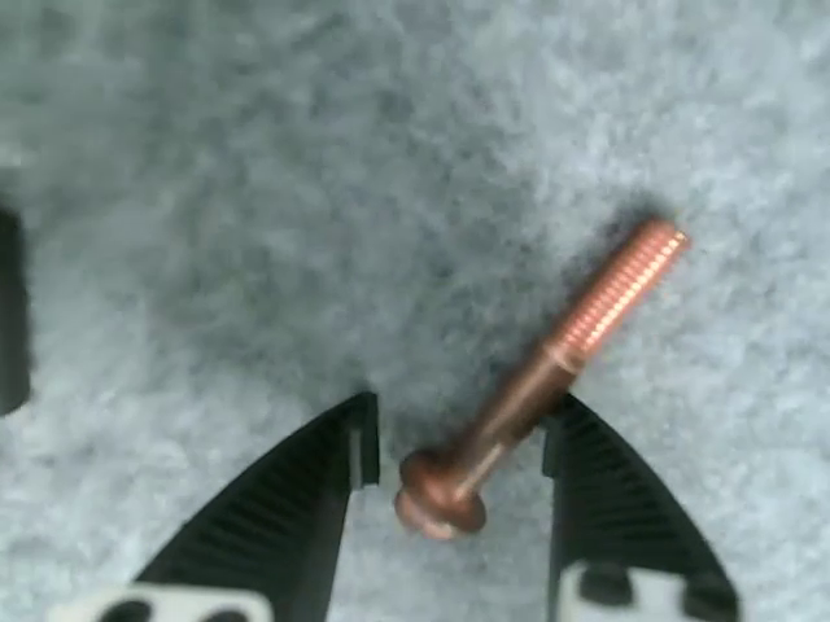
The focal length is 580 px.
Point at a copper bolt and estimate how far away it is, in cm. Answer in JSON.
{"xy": [551, 369], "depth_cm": 11.0}
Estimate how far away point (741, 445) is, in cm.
13.0
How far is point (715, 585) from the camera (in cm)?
7.4
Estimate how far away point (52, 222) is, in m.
0.101
